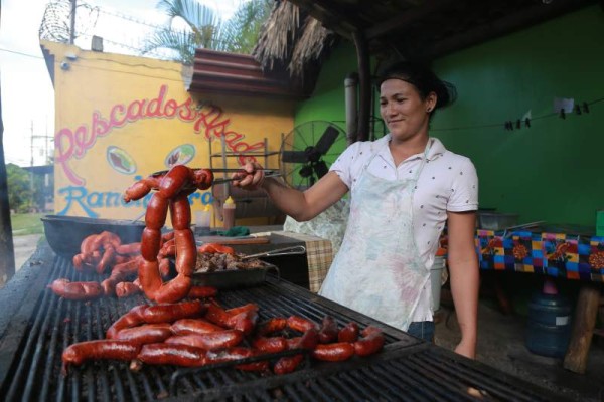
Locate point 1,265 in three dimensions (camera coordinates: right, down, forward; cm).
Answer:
(-343, 74, 474)

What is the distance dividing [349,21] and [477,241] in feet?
11.6

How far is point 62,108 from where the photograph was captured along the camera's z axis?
30.6 ft

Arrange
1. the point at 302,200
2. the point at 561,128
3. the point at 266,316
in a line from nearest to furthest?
the point at 266,316 → the point at 302,200 → the point at 561,128

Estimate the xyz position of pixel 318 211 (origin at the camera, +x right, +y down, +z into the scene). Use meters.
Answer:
(0.11, 0.07, 2.86)

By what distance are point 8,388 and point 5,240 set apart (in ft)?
14.0

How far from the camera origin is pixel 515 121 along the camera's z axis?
589 centimetres

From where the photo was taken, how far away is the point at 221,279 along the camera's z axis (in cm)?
262

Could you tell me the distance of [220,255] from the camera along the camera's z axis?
9.40 feet

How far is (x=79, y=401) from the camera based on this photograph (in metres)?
1.27

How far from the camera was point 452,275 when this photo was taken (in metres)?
2.36

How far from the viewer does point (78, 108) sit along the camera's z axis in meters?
9.49

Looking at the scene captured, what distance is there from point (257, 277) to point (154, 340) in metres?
1.12

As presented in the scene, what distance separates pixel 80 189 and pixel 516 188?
8974 mm

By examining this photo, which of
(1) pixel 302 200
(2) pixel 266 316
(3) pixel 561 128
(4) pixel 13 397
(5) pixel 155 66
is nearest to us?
(4) pixel 13 397

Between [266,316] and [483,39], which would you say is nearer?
[266,316]

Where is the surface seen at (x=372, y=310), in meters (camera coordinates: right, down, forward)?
(0.42, 0.64, 2.45)

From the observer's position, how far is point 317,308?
2.23 meters

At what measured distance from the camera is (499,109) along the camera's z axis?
6105 millimetres

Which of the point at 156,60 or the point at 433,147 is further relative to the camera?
the point at 156,60

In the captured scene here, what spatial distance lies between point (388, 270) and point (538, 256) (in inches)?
121

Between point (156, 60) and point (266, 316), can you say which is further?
point (156, 60)

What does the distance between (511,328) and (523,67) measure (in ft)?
11.8
